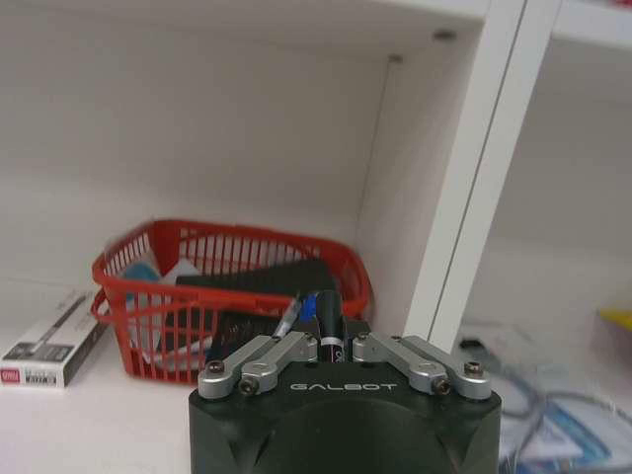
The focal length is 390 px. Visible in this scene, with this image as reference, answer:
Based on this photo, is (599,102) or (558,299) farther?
(558,299)

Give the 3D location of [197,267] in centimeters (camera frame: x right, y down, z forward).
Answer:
(-14.5, 3.4, 48.7)

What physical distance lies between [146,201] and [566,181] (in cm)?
52.7

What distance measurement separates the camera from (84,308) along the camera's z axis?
1.398 feet

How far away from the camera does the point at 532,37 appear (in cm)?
20.9

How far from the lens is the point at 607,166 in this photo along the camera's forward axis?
1.572 feet

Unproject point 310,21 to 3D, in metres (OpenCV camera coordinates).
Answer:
(-0.001, -0.158, 0.278)

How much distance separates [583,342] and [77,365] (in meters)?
0.655

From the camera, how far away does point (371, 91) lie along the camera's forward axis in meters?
0.442

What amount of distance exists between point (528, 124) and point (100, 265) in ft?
1.602

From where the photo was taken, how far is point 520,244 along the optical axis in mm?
512

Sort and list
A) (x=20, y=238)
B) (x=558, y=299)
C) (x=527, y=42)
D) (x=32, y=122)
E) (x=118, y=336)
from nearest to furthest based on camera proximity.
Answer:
1. (x=527, y=42)
2. (x=118, y=336)
3. (x=32, y=122)
4. (x=20, y=238)
5. (x=558, y=299)

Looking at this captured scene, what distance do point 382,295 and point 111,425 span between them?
0.825 ft

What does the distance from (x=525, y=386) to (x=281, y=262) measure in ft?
0.990

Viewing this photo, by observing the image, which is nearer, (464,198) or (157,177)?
(464,198)

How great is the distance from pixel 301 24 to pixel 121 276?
28.3 cm

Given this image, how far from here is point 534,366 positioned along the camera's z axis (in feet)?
1.447

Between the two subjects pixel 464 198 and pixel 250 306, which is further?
pixel 250 306

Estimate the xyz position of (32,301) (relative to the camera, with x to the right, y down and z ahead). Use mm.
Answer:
(-339, 75, 463)

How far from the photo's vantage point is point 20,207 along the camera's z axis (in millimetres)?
473

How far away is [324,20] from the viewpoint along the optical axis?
0.875ft

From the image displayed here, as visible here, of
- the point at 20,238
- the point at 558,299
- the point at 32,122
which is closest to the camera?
the point at 32,122

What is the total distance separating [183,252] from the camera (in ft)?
1.572
